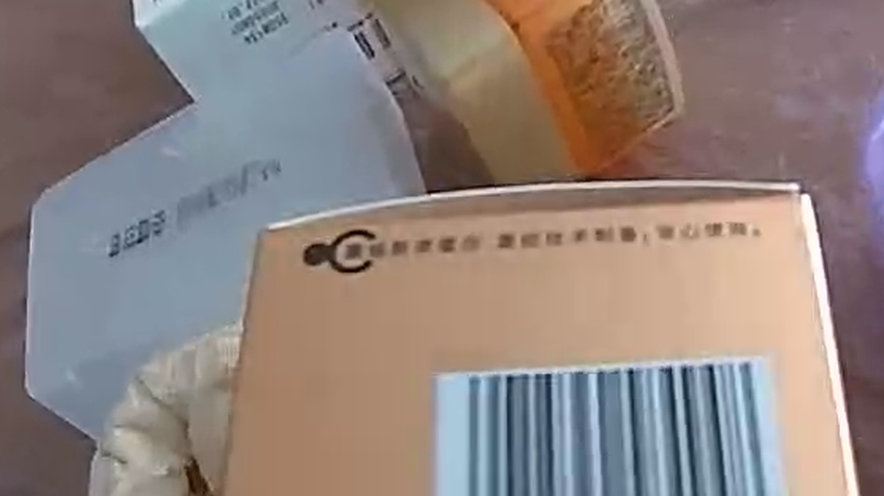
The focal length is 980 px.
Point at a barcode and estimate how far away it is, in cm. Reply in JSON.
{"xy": [569, 477], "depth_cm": 8.5}
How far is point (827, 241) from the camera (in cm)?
14.9
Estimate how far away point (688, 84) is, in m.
0.174
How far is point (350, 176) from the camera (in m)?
0.157
